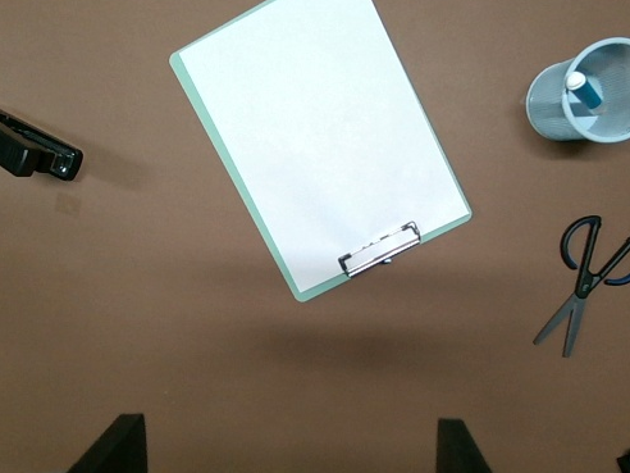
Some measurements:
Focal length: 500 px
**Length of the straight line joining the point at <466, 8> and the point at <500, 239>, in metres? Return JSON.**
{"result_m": 0.248}

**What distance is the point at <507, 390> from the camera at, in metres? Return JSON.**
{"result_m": 0.567}

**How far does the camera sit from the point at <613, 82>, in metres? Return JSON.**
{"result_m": 0.475}

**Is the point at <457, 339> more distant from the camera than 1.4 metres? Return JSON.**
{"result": false}

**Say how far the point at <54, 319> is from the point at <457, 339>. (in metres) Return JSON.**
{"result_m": 0.476}

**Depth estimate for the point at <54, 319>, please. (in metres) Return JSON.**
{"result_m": 0.593}

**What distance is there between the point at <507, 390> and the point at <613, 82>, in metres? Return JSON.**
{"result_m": 0.348}

